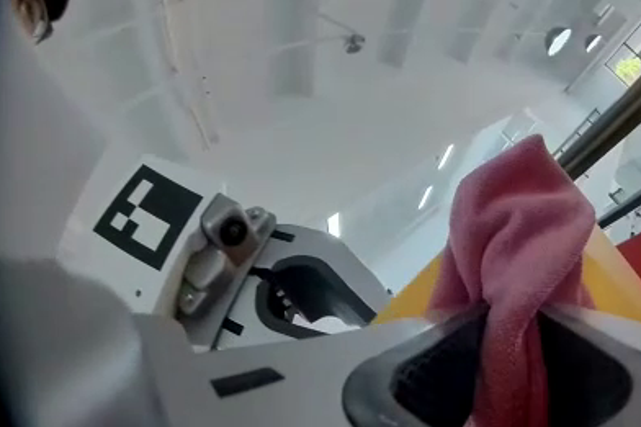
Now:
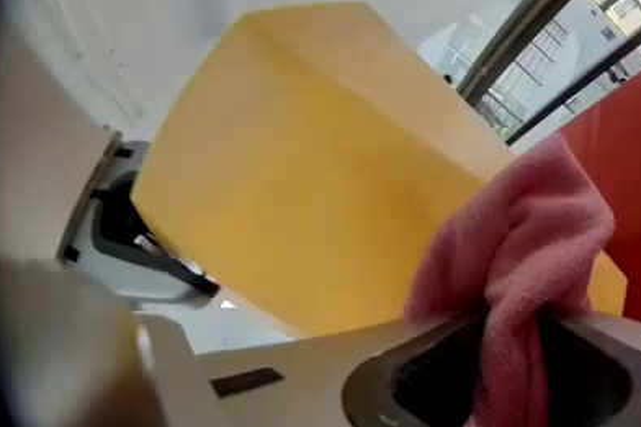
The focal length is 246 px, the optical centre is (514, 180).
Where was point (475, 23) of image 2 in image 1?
[527, 115]
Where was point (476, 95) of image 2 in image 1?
hidden
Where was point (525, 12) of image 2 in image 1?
[595, 137]
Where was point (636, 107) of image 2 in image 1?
out of view
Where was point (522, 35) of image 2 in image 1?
[590, 156]
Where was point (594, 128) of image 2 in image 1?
out of view
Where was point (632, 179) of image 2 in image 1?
out of view
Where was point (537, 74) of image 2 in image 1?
hidden
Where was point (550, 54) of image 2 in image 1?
hidden
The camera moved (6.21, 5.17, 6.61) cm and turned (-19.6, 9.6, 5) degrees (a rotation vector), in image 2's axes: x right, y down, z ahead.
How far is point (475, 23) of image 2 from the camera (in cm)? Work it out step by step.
In image 1: (527, 115)
Lens distortion: too large to triangulate
Depth ~ 426.3 cm
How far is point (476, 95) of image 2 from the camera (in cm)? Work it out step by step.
In image 1: hidden, so can't triangulate
Depth ~ 70.2 cm
